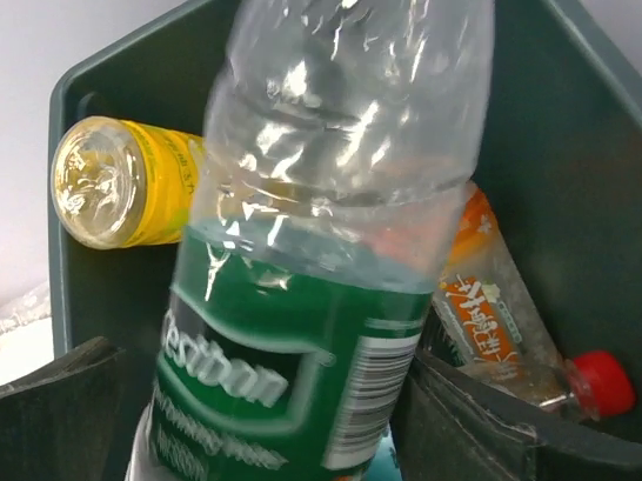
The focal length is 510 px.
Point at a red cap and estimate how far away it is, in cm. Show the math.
Location: (601, 371)
Edge pixels: (591, 352), (621, 413)
Size in pixels = √((621 - 591)² + (413 - 352)²) = 68 px
Physical size ≈ 3.2 cm
Distance from the camera = focal length × physical size / size in pixels = 510 × 3.2 / 68 = 24.0 cm
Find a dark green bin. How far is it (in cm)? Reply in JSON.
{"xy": [635, 241], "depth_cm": 21.2}
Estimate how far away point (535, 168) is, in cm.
28.4
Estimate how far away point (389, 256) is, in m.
0.09
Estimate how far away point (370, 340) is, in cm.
9.0
